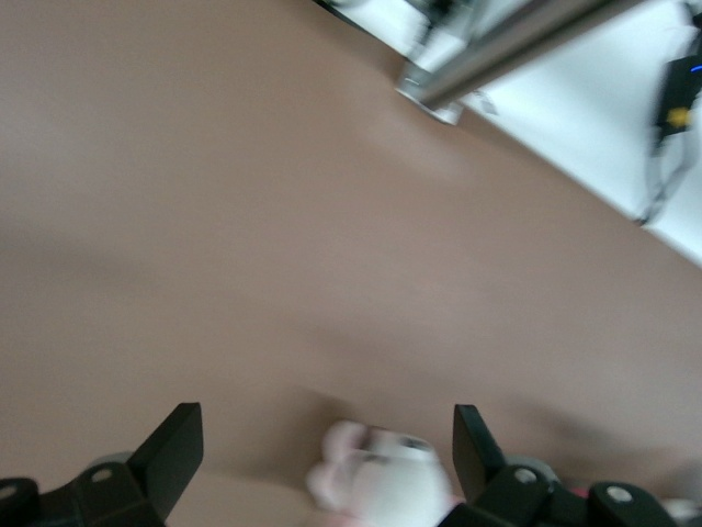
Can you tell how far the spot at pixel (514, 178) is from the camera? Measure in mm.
586 millimeters
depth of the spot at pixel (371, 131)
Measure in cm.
51.0 centimeters
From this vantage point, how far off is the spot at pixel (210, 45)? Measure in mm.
443 millimeters
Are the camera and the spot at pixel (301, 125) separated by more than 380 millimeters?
yes
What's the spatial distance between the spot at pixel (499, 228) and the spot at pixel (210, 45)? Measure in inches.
16.5 inches
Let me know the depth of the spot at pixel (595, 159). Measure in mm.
621 millimeters
